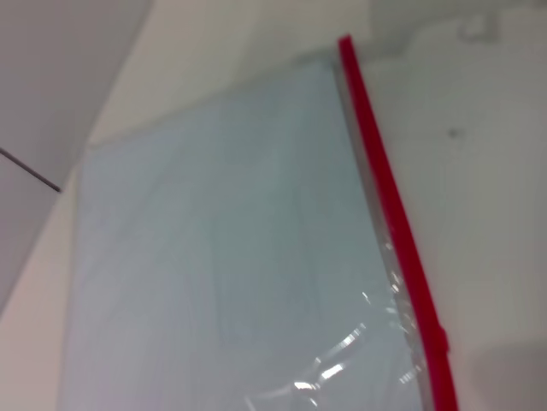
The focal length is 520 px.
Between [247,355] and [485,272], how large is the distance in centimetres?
13.7

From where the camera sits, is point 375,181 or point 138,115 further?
point 138,115

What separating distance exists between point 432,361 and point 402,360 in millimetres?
14

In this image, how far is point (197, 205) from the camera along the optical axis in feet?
1.191

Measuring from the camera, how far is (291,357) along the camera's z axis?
29.0 centimetres

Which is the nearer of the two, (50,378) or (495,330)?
(495,330)

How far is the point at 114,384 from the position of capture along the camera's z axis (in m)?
0.331

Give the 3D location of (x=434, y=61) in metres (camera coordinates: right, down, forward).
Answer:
(0.105, -0.092, 0.331)

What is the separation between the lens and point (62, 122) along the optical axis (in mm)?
417

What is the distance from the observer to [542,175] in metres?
0.271

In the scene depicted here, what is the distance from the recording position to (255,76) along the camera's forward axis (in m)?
0.392

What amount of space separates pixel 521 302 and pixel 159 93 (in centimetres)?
31.1

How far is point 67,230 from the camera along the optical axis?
0.406m

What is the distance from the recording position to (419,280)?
277 millimetres

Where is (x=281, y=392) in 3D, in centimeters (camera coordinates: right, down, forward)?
(0.7, 10.0, 28.4)

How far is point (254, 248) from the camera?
33.0 cm

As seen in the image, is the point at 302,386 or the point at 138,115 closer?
the point at 302,386

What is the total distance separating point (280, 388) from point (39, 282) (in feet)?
0.697

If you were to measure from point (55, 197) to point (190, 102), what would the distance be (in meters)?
0.133

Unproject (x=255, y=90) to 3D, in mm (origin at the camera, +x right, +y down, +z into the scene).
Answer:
(-9, -87, 386)

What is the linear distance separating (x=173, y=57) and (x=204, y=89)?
0.058 meters
